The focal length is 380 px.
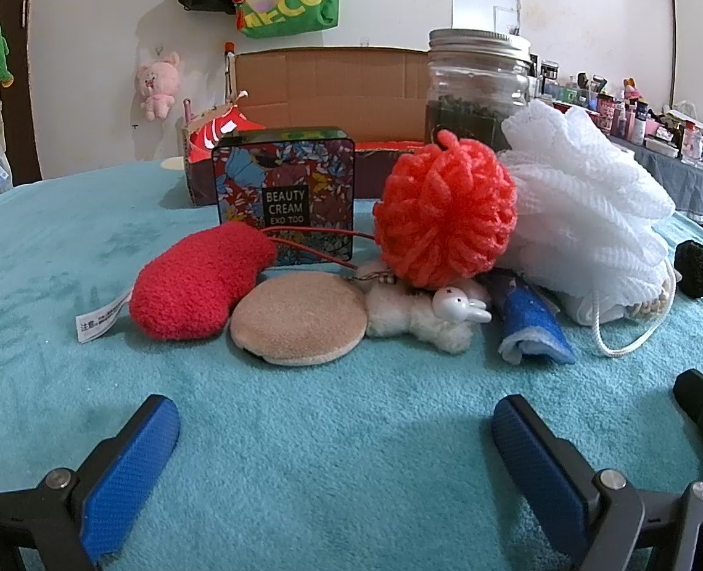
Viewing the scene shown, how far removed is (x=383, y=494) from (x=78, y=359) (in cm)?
12.8

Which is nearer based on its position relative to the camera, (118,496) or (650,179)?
(118,496)

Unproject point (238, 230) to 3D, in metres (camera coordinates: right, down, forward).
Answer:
(-0.052, -0.025, 0.167)

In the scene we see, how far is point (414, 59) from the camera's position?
459 millimetres

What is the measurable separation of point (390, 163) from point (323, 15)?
1.046 meters

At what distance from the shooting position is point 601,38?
1.159 m

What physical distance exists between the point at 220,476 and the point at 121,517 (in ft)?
0.103

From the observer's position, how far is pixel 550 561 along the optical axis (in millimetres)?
66

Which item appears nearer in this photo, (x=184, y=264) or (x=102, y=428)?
(x=102, y=428)

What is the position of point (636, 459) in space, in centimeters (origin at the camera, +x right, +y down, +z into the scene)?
(9.5, 5.7, 8.9)

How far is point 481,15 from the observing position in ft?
3.717

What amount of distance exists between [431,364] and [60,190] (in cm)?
49.6

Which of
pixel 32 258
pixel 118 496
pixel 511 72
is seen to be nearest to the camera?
pixel 118 496

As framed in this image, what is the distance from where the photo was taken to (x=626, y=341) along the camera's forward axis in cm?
14.3

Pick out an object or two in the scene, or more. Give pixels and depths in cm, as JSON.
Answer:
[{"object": "round tan puff", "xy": [300, 320], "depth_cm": 14.0}, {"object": "orange yarn ball", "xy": [445, 213], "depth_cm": 12.6}, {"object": "floral tin", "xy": [284, 193], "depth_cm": 17.7}, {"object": "small white plush bunny", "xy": [427, 317], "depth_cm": 14.0}, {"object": "bench", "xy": [335, 454], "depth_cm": 10.0}]

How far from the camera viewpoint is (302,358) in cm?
12.8

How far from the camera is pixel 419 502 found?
3.39 inches

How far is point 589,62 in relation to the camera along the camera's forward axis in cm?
122.6
